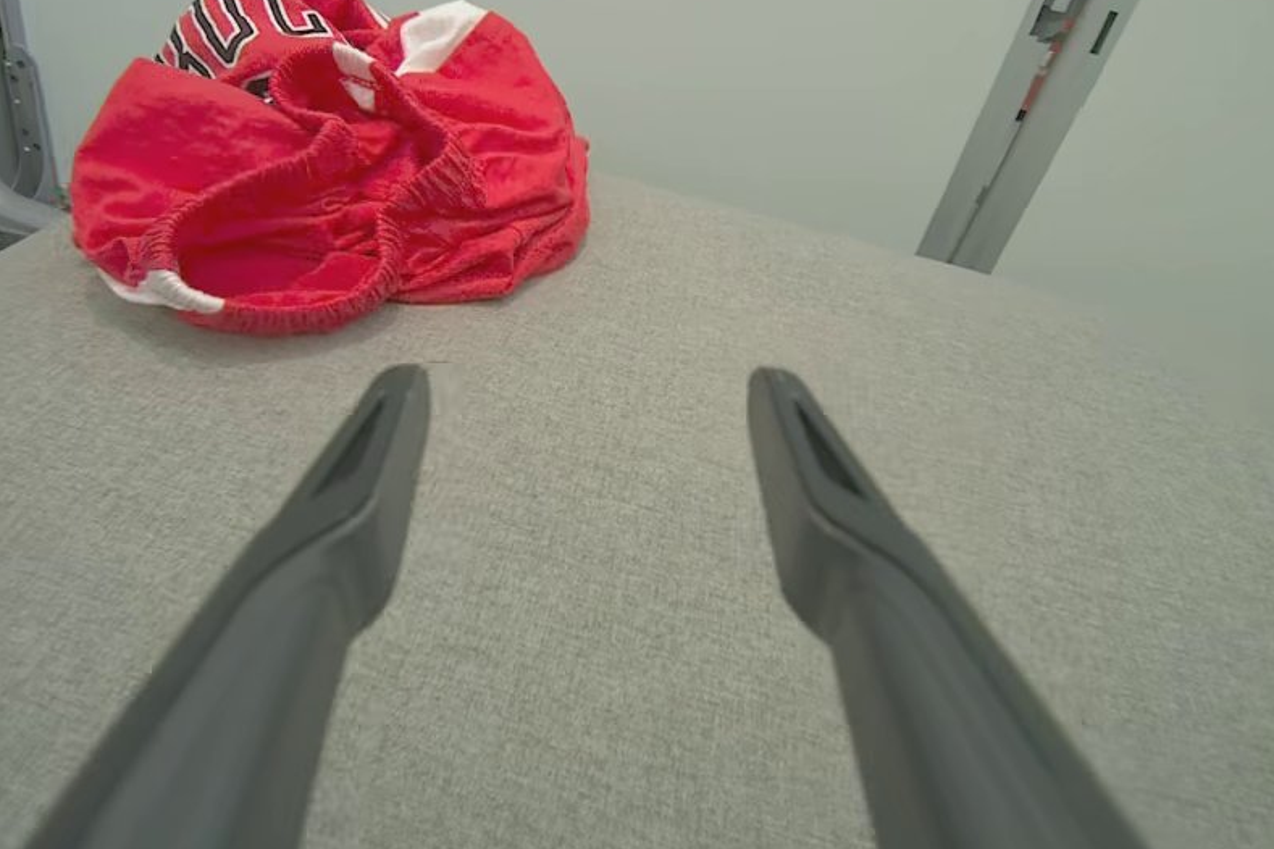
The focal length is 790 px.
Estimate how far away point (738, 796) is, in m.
0.188
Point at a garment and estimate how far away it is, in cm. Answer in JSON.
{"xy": [331, 175], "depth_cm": 30.8}
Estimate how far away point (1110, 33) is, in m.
0.638
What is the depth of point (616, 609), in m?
0.222
